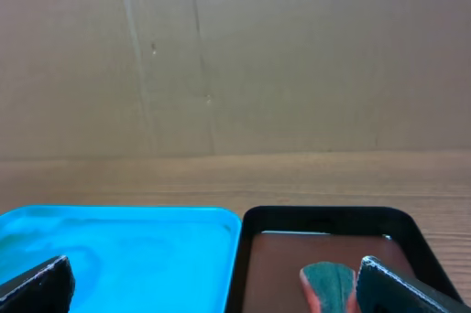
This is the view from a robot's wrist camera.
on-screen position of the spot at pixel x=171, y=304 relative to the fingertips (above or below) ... Below.
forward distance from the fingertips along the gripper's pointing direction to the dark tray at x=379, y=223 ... 22.0 cm.
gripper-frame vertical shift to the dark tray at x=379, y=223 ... Down by 14.0 cm.
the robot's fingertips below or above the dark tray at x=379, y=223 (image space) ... Below.
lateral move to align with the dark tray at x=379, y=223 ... Right by 19.6 cm.
